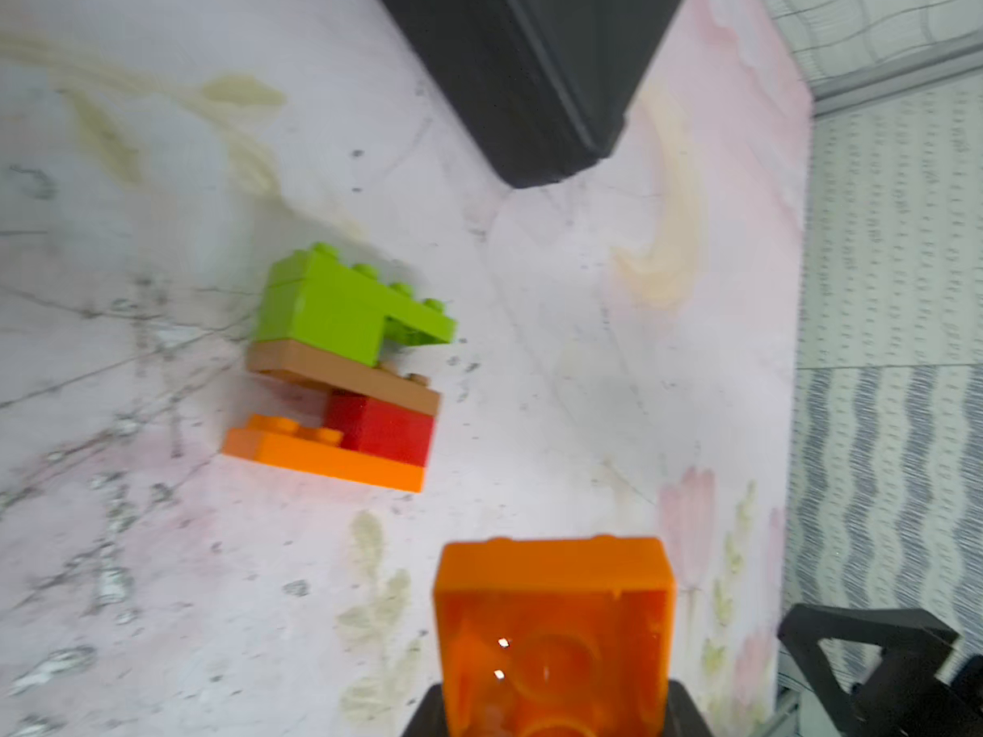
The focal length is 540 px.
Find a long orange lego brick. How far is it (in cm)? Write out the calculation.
Location: (554, 692)
Endpoints: (447, 723), (664, 718)
Size in the image = √((664 - 447)² + (723 - 718)²) = 217 px
Actual size ≈ 3.1 cm
Depth = focal length · actual size / size in the image = 540 · 3.1 / 217 = 7.7 cm
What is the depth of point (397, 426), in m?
0.20
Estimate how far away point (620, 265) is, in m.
0.37
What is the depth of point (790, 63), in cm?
61.6
